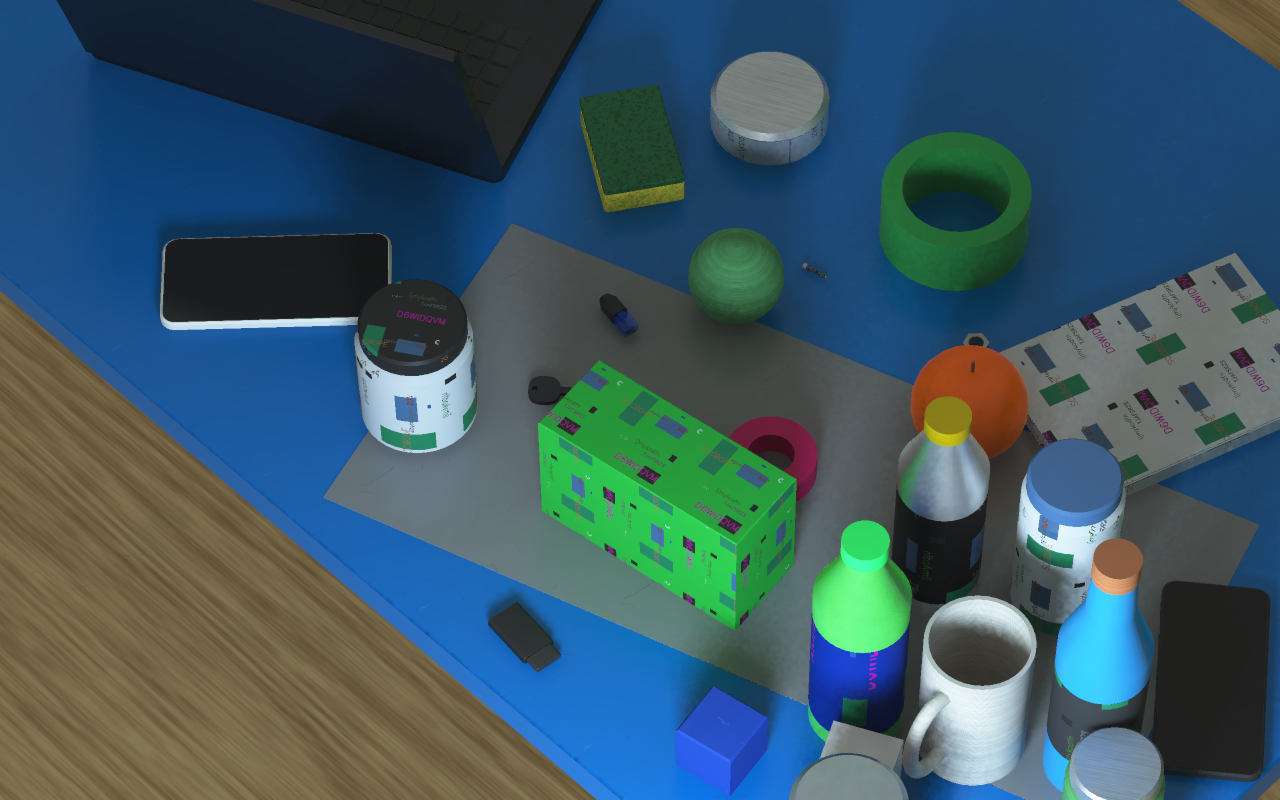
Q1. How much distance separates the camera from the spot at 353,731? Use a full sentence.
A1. The spot at 353,731 sits 3.9 metres from the camera.

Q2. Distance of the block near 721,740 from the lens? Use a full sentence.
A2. The estimated depth of the block near 721,740 from the camera is 2.7 metres.

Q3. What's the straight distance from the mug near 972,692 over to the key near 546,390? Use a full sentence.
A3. The actual distance between the mug near 972,692 and the key near 546,390 is close to 0.4 metres.

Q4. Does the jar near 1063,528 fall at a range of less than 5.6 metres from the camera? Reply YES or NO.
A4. YES

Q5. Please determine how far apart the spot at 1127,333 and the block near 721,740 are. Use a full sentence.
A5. Between the spot at 1127,333 and the block near 721,740, the distance is 0.4 metres.

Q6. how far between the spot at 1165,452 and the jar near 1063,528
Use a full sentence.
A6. The spot at 1165,452 and the jar near 1063,528 sit about 0.2 metres from each other.

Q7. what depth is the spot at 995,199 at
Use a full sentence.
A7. The distance from the camera to the spot at 995,199 is 3.0 metres.

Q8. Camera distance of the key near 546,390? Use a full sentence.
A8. Looking through the camera, the key near 546,390 is about 2.9 metres away.

